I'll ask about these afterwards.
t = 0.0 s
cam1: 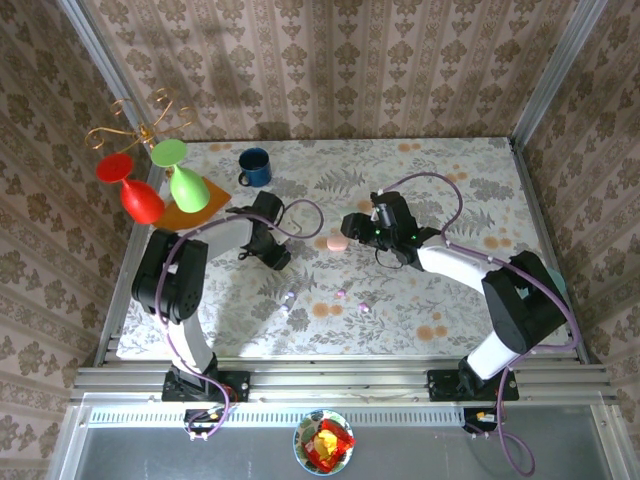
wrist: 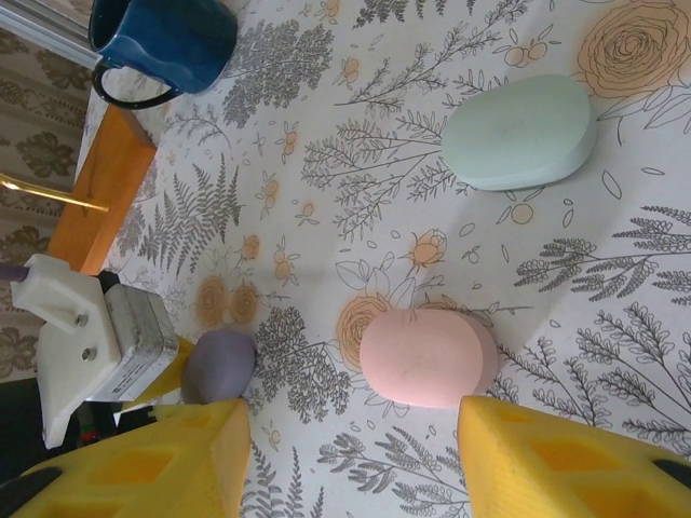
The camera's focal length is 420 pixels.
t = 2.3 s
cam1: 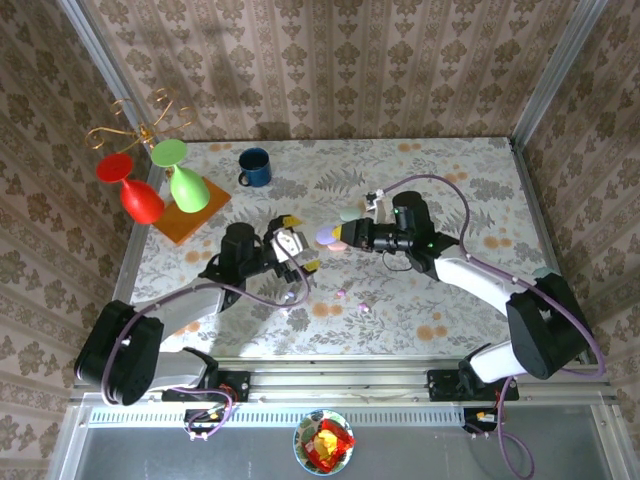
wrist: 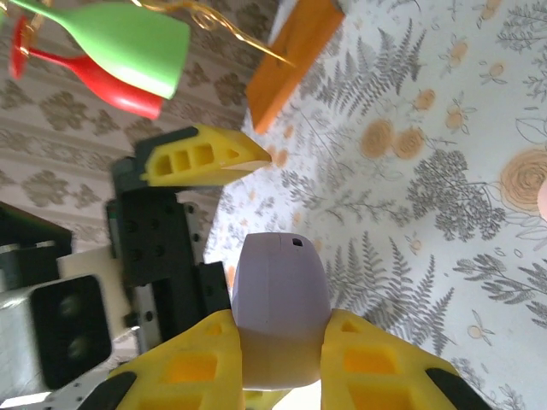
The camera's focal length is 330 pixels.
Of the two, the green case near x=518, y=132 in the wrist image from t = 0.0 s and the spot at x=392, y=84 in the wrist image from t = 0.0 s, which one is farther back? The spot at x=392, y=84 in the wrist image from t = 0.0 s
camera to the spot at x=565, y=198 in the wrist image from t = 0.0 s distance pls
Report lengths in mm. 174 mm
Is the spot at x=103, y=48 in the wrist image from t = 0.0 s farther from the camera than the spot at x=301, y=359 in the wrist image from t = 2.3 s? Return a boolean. True
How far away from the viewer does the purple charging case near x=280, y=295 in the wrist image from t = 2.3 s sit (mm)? 86 mm
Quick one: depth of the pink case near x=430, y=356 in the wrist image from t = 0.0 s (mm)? 172 mm
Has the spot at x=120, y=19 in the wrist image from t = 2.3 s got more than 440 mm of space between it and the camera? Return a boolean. False
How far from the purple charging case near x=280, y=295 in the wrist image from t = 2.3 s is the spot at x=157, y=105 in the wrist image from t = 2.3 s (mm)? 432 mm
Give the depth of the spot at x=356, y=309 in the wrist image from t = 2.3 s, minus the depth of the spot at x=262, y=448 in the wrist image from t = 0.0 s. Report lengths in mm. 46 mm
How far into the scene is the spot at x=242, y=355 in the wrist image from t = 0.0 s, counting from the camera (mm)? 267 mm
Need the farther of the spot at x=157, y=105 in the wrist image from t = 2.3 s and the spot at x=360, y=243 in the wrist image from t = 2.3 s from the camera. The spot at x=157, y=105 in the wrist image from t = 2.3 s
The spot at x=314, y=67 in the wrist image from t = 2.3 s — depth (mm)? 455 mm
